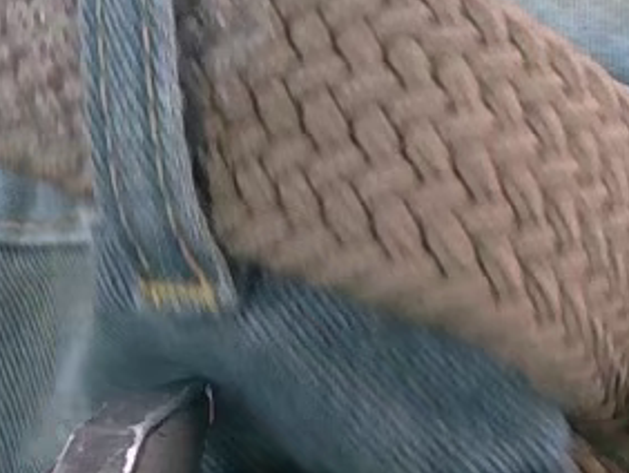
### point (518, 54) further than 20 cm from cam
no

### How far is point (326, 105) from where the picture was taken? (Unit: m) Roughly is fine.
0.09 m

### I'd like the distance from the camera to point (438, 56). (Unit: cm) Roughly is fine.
9 cm

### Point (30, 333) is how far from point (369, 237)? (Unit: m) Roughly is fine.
0.06 m

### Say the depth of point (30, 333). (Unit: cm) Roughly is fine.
13 cm

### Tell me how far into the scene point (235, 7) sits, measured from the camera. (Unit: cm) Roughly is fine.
9 cm

